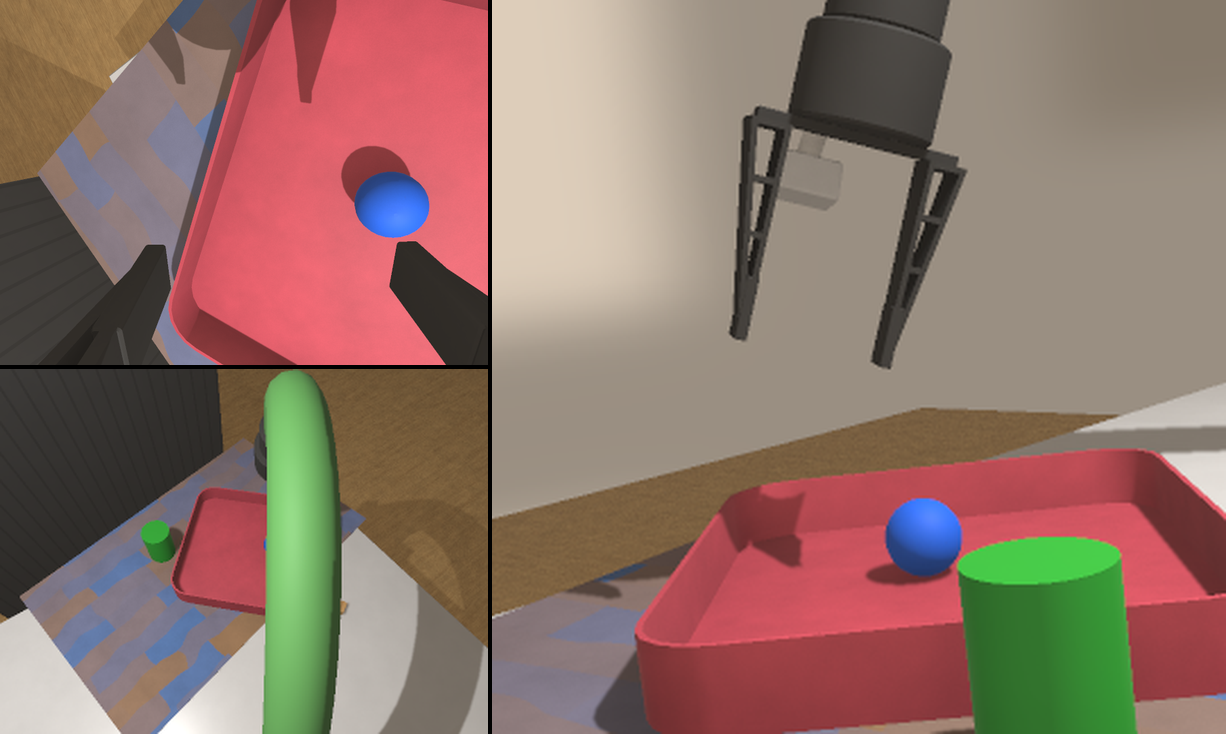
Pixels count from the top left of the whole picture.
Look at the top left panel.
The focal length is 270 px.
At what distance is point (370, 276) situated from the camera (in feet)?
0.703

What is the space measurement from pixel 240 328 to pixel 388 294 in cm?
14.0

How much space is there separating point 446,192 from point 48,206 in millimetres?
592

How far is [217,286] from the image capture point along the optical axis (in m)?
0.266

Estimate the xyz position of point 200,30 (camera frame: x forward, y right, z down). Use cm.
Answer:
(21.8, -3.5, -12.2)

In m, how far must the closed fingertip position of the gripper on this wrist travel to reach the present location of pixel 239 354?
0.208

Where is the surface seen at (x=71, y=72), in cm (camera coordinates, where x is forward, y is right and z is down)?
(132.1, -83.8, -53.6)

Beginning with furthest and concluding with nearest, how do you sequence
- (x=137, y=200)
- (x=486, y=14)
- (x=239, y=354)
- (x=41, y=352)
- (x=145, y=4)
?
(x=145, y=4)
(x=41, y=352)
(x=137, y=200)
(x=239, y=354)
(x=486, y=14)

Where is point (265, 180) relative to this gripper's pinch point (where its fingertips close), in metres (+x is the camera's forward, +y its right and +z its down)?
(0.134, 0.006, -0.029)

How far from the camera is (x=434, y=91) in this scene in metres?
0.174

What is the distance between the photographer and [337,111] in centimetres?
19.6

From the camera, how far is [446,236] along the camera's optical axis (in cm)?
19.1

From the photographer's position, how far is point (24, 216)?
0.464m

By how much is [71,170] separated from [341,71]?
0.941 ft

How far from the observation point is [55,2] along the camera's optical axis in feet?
4.142

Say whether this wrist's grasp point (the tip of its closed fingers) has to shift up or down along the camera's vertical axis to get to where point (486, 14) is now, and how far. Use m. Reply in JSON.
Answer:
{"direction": "up", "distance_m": 0.126}

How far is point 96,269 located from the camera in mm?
537

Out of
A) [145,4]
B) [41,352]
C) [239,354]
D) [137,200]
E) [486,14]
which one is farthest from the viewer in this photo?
[145,4]

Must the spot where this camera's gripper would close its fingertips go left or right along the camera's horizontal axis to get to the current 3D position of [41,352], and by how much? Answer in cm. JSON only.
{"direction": "left", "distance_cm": 32.0}

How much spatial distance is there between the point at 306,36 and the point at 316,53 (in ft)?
0.046

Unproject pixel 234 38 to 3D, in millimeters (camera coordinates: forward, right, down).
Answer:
(211, -7, -112)

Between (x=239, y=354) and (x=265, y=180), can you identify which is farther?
(x=239, y=354)

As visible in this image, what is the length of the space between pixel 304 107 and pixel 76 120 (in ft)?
4.909

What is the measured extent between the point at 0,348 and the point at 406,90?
567 mm

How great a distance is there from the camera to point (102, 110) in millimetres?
268

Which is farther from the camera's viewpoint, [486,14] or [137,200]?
[137,200]
